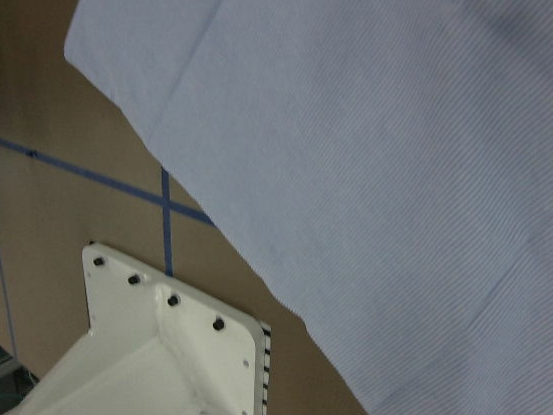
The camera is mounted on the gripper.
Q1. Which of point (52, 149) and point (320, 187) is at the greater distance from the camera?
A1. point (52, 149)

